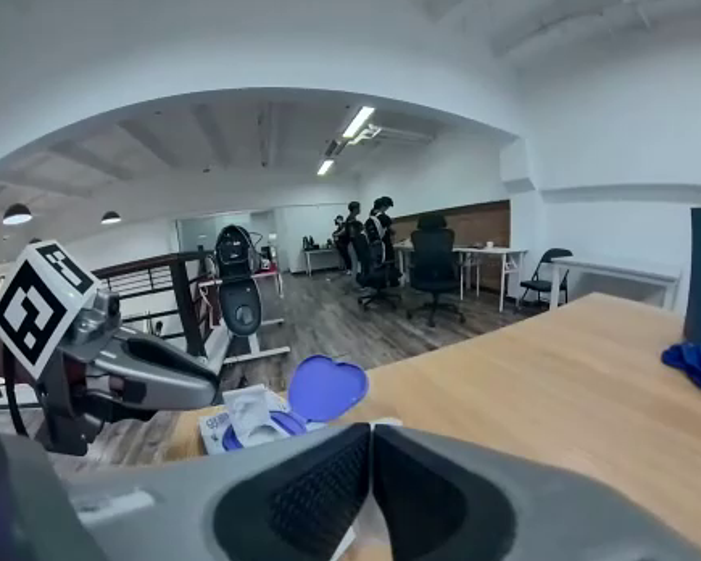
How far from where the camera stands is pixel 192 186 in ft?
18.701

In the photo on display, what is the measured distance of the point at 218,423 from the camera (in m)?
0.236

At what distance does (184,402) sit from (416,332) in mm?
2348

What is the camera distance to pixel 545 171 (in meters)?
2.252

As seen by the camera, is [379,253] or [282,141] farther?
[282,141]

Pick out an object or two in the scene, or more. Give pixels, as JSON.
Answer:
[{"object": "wipe", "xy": [352, 542]}]

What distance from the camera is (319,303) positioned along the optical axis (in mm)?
3734

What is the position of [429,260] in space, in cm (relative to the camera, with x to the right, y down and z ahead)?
(91.4, -24.3, 273.2)

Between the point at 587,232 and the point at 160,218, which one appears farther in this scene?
the point at 160,218

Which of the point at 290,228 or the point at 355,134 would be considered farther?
the point at 290,228

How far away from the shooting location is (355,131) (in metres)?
3.853

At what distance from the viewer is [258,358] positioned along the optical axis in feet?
6.839

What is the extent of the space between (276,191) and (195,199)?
2.126 m

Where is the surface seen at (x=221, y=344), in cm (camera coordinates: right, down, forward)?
(-127.1, 60.3, 221.1)

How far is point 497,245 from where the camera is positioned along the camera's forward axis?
322.8 centimetres

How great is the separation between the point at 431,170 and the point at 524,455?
4970 millimetres

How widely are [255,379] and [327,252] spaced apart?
474.3 cm

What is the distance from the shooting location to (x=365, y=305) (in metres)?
3.348
